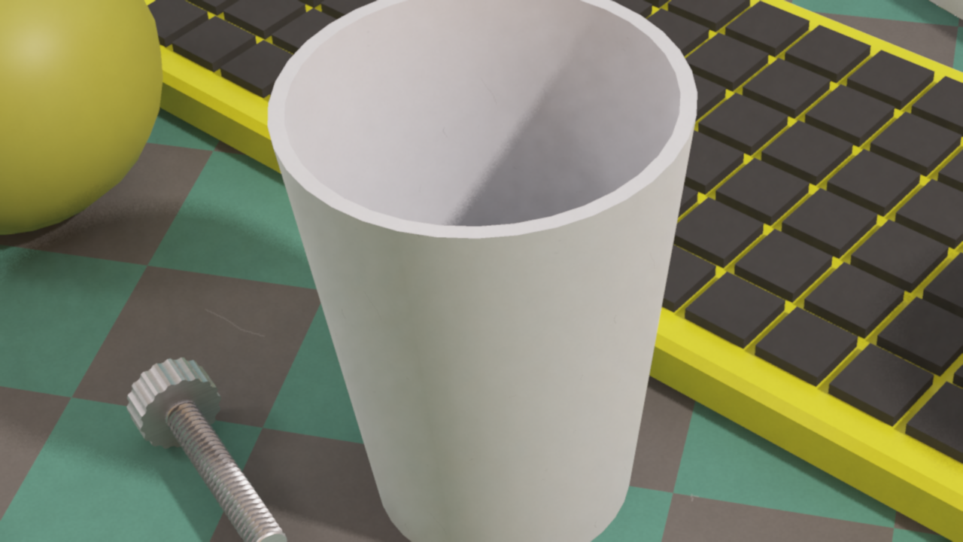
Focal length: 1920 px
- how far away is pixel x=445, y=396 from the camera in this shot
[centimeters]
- 35.5 cm.
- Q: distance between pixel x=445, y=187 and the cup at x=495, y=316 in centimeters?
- 7.1 cm.
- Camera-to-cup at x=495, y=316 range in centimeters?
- 33.7 cm.
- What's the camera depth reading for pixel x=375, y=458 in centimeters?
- 39.1 cm.
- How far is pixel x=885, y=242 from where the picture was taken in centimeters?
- 44.2 cm.
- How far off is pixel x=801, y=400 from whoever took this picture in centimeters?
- 41.0 cm.
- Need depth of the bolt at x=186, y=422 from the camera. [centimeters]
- 41.5 cm.
